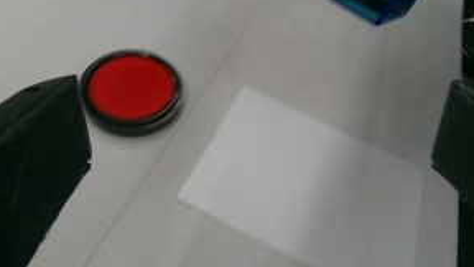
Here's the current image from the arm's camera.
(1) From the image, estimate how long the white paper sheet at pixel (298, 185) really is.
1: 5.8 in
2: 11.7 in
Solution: 1
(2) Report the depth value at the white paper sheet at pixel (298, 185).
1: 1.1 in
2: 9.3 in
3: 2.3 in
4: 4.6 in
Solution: 2
